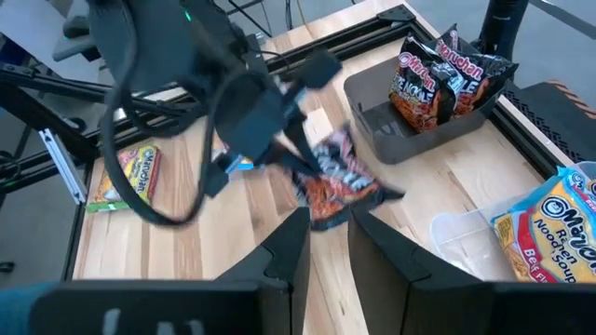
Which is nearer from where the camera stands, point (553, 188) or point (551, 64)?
point (553, 188)

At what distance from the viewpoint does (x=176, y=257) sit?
0.468 m

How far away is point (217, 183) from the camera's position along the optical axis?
30.3 cm

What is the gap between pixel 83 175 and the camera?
0.621m

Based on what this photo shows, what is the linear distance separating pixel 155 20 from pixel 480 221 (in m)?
0.412

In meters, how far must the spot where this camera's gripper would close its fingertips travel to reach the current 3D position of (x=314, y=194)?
0.229

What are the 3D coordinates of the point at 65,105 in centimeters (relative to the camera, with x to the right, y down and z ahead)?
(-166.3, -44.3, 209.6)

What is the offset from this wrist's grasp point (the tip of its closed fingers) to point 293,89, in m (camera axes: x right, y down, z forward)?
(-0.019, -0.094, 0.180)

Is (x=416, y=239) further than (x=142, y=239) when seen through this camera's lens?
No

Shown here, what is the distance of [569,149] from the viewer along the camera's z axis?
40.7 cm

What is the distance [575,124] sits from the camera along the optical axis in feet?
4.013

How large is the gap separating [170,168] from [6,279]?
5.356 feet

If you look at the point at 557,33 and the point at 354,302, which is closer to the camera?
the point at 354,302

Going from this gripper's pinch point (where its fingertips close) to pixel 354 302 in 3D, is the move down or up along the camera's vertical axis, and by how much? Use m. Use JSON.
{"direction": "down", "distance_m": 0.148}

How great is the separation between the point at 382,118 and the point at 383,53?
0.181 meters

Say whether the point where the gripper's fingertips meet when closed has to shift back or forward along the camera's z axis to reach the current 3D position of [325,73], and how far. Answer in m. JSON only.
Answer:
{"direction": "forward", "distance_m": 0.170}

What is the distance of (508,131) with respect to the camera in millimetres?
431

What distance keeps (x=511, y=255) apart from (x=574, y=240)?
6.4cm

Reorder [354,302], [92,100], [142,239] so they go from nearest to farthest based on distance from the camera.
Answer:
1. [354,302]
2. [142,239]
3. [92,100]

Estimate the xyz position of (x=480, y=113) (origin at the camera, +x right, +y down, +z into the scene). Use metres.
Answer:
(0.256, -0.079, 0.432)

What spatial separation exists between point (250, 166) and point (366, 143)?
19.8 cm

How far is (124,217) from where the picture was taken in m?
0.541

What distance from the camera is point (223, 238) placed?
46.7cm

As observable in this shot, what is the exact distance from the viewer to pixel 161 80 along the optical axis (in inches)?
8.05

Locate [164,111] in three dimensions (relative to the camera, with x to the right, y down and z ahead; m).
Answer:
(-0.285, -0.119, 0.620)

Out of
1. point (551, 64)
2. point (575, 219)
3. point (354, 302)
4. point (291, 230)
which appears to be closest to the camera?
point (291, 230)

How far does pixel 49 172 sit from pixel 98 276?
0.331m
